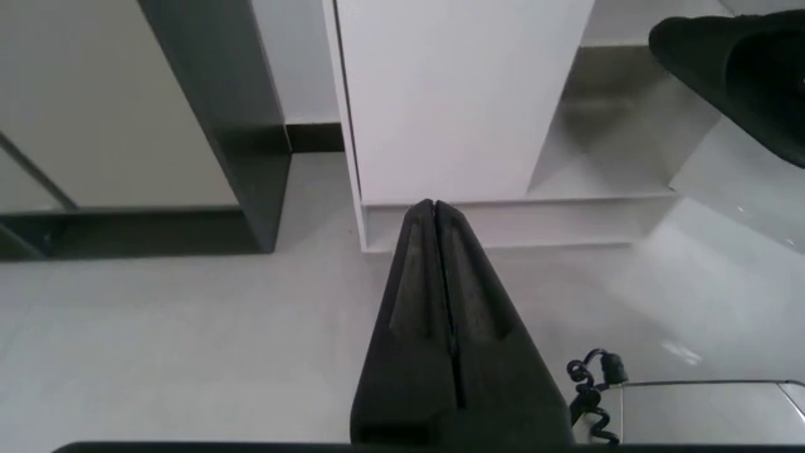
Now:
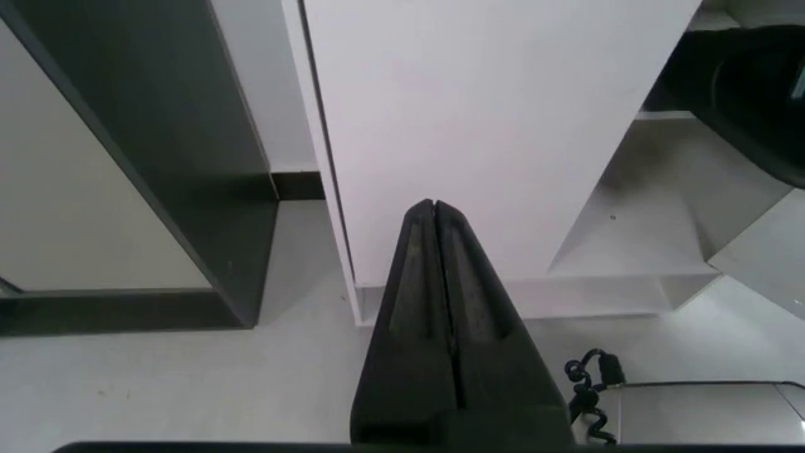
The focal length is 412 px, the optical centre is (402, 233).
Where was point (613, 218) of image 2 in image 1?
[586, 151]
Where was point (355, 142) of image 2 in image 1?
[363, 54]
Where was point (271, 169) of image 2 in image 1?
[285, 121]
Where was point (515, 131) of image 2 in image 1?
[489, 43]
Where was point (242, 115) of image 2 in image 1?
[262, 66]
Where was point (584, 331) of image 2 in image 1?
[564, 262]
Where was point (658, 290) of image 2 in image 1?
[630, 218]
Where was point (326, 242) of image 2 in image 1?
[335, 187]
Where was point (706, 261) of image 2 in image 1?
[666, 184]
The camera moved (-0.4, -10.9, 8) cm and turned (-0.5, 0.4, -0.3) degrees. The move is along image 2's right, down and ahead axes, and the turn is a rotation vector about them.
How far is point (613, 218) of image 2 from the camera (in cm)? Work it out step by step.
In image 1: (586, 151)
Lens distortion: small
Corrected for the turn = (586, 151) rotated by (0.5, -0.4, 0.3) degrees = (583, 148)
Parallax in y = 148 - 218 = -70 px
Pixels from centre = 148 - 233 = -85 px
Depth = (focal length * move down - pixels from centre * move ahead) / parallax = (412 * (-10.9) - (-85) * 8) / (-70) = (-4490.8 - (-680)) / (-70) = -3810.8 / (-70) = 54.4 cm
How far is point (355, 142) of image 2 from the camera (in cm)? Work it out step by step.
In image 1: (363, 54)
Lens distortion: small
Corrected for the turn = (363, 54) rotated by (0.5, -0.4, 0.3) degrees = (361, 49)
Parallax in y = 49 - 142 = -93 px
Pixels from centre = 49 - 233 = -184 px
Depth = (focal length * move down - pixels from centre * move ahead) / parallax = (412 * (-10.9) - (-184) * 8) / (-93) = (-4490.8 - (-1472)) / (-93) = -3018.8 / (-93) = 32.5 cm
